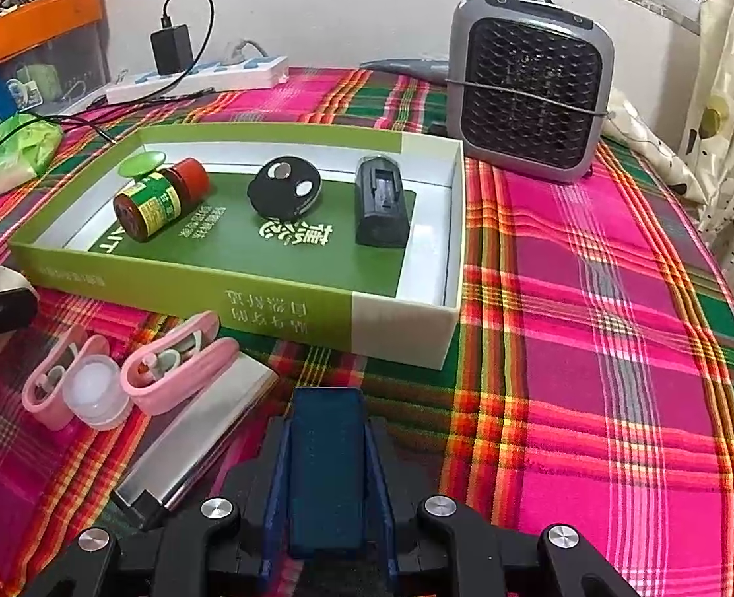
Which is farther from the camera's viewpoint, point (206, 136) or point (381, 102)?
point (381, 102)

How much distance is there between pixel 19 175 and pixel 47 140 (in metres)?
0.064

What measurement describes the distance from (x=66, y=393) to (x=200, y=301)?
69 mm

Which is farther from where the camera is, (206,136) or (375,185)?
(206,136)

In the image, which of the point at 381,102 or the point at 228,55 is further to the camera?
the point at 228,55

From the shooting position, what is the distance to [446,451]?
136 millimetres

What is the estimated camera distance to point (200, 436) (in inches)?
4.94

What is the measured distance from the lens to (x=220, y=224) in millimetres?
221

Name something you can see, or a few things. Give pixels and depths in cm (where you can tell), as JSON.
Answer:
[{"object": "dark blue block", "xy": [327, 469], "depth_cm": 10.2}, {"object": "grey fan heater", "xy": [530, 90], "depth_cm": 23.3}, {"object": "small clear round case", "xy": [99, 390]}, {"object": "silver flat bar", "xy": [200, 440], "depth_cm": 12.5}]

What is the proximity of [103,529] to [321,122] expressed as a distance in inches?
12.85

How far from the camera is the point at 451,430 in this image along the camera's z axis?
142 millimetres

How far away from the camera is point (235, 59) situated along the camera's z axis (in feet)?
1.420

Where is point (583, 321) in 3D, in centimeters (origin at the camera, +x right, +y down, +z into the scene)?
(10.8, 1.0, 18.1)

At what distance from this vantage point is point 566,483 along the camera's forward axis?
0.126 meters

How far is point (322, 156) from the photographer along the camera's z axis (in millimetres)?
257

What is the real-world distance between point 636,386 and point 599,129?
7.23 inches

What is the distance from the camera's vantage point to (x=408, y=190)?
9.89 inches

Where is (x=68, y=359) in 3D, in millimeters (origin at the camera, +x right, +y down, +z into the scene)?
(-129, 25, 141)
